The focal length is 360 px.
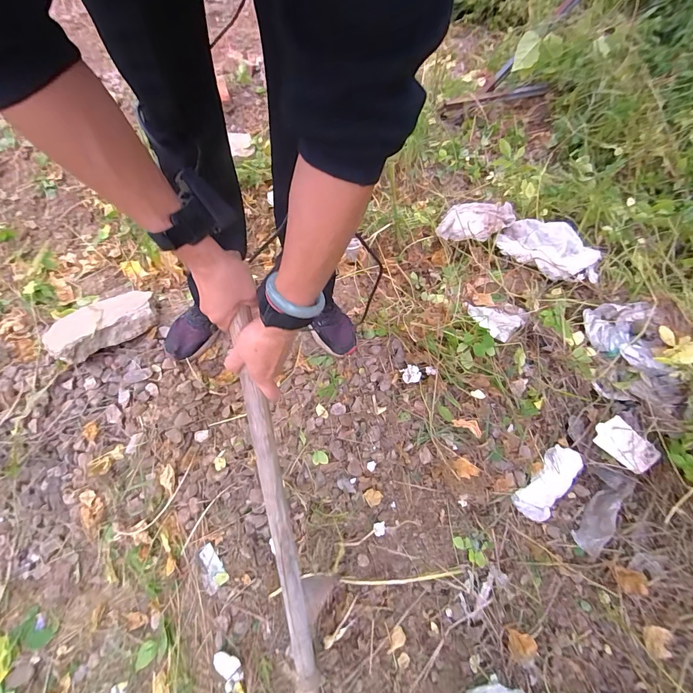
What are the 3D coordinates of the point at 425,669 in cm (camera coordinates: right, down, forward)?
(14.0, 57.3, 63.0)

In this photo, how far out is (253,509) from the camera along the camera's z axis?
0.713 m

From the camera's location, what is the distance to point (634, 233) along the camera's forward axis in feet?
3.225

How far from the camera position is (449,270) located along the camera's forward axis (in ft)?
3.310

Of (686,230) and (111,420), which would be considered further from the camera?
(686,230)

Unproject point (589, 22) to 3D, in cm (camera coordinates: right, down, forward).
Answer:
(86.7, -115.5, 126.8)

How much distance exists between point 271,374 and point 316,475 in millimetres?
391

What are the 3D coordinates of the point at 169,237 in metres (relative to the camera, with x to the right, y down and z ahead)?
(-0.175, -0.109, 0.352)

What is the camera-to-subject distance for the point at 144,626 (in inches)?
25.39

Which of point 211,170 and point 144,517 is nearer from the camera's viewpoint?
point 211,170

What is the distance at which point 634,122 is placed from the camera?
105.6 cm

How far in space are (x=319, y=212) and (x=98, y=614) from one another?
0.827 m

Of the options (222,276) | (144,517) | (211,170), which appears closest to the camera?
(222,276)

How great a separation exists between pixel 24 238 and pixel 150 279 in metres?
0.476

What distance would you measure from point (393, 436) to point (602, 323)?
0.554m

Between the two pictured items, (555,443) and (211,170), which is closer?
(211,170)

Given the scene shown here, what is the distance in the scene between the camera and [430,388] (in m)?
0.766

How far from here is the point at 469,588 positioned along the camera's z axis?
0.680 meters

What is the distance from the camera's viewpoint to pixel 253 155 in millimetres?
1233

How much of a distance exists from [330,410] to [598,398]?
588mm

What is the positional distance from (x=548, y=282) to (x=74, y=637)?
4.284ft

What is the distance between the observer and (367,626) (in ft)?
2.130

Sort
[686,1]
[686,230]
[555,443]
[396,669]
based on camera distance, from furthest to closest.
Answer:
[686,1]
[686,230]
[555,443]
[396,669]
